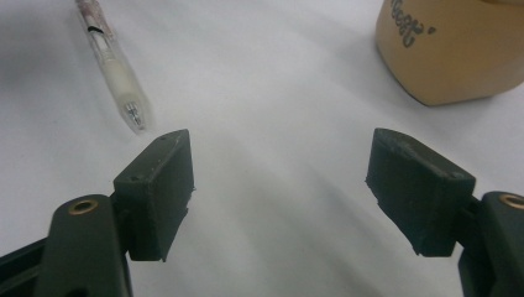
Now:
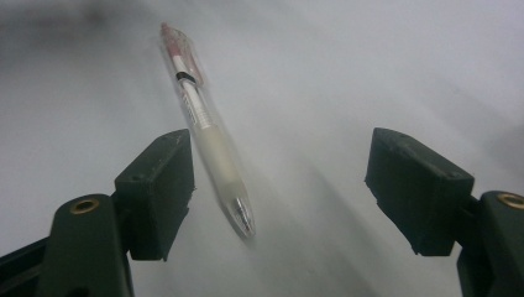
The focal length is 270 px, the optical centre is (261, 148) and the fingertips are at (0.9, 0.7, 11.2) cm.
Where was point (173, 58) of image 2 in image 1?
[86, 18]
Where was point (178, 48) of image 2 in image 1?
[90, 12]
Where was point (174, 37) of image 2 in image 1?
[87, 3]
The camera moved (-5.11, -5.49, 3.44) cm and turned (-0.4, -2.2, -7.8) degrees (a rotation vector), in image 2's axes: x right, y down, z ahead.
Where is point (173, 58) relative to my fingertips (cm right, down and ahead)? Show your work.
Same point in image 1: (86, 18)
Lens distortion: small
Without the rotation = (86, 18) rotated by (0.4, 2.2, 7.8) degrees = (119, -3)
Disparity in y = -3 - 58 = -61 px
Pixels from centre = -3 - 148 = -151 px
Depth = (focal length · move down - pixels from centre · move ahead) / disparity = (270 · (-5.49) - (-151) · 3.44) / (-61) = (-1482.3 - (-519.44)) / (-61) = -962.86 / (-61) = 15.8 cm
Right of the camera = (x - centre x) · depth / focal length = (173 - 261) · 15.8 / 270 = -5.1 cm
Down from the camera = (y - centre y) · depth / focal length = (58 - 148) · 15.8 / 270 = -5.3 cm
From the fingertips = (right, down, depth) - fingertips = (-5.1, -5.3, 15.8) - (0.9, 0.7, 11.2) = (-6.0, -6.0, 4.6) cm
Would closing now pinch that exact spot? no
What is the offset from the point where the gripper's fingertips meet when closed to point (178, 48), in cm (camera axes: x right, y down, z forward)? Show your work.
Same point in image 1: (90, 12)
Lens distortion: small
Without the rotation = (90, 12) rotated by (0.4, 2.2, 7.8) degrees = (123, -8)
Disparity in y = -8 - 48 = -56 px
Pixels from centre = -8 - 148 = -156 px
Depth = (focal length · move down - pixels from centre · move ahead) / disparity = (270 · (-5.49) - (-156) · 3.44) / (-56) = (-1482.3 - (-536.64)) / (-56) = -945.66 / (-56) = 16.9 cm
Right of the camera = (x - centre x) · depth / focal length = (178 - 261) · 16.9 / 270 = -5.2 cm
Down from the camera = (y - centre y) · depth / focal length = (48 - 148) · 16.9 / 270 = -6.3 cm
From the fingertips = (right, down, depth) - fingertips = (-5.2, -6.3, 16.9) - (0.9, 0.7, 11.2) = (-6.1, -7.0, 5.7) cm
Would closing now pinch that exact spot? no
